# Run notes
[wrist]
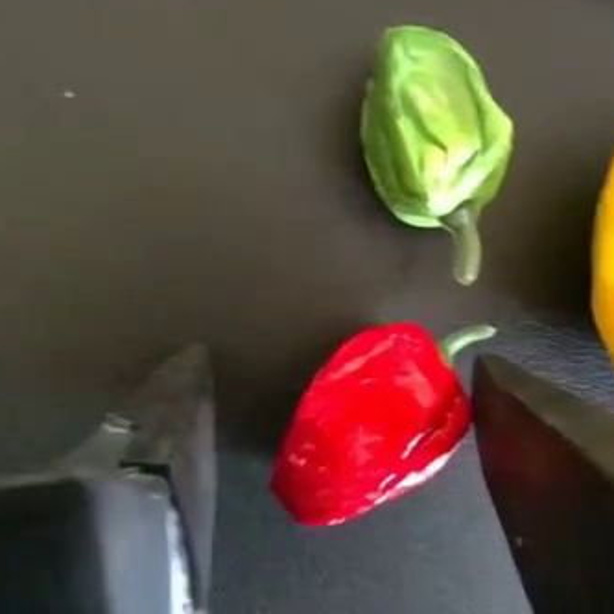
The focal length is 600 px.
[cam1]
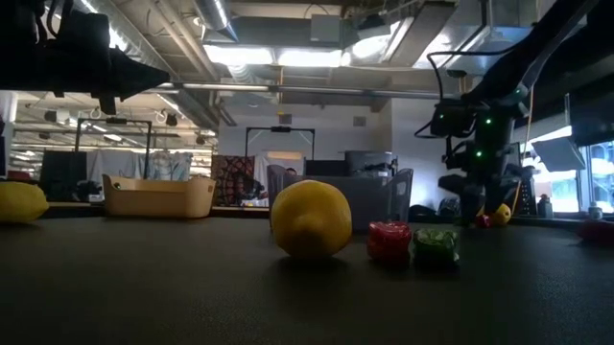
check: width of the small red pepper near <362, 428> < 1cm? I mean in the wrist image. no
